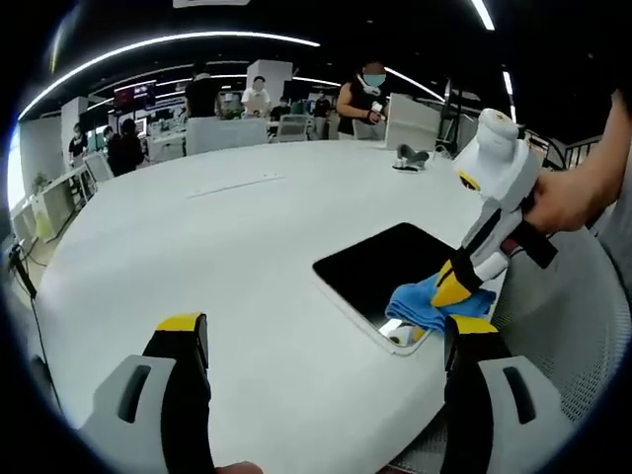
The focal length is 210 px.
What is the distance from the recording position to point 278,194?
501 mm

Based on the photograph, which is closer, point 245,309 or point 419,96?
point 245,309

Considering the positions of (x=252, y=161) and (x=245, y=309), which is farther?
(x=252, y=161)

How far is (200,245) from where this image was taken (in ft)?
1.01

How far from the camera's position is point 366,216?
1.385 feet

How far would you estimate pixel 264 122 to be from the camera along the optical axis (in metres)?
1.11

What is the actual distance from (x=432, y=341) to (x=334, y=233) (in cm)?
23.5

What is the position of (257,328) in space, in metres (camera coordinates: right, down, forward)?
(-0.070, 0.099, 0.195)

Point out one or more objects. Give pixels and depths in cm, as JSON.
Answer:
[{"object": "white table", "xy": [217, 257], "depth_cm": 28.5}]

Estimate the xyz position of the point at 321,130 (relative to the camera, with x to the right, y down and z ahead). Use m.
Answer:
(-0.058, -2.041, 3.808)

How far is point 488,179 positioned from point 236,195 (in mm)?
510

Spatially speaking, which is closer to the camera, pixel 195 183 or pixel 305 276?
pixel 305 276

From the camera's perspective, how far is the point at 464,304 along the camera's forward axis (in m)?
0.17

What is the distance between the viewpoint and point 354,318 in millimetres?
213

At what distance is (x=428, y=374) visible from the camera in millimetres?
151

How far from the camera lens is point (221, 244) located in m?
0.32

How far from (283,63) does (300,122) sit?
235.2 centimetres

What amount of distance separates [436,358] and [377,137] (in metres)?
1.76
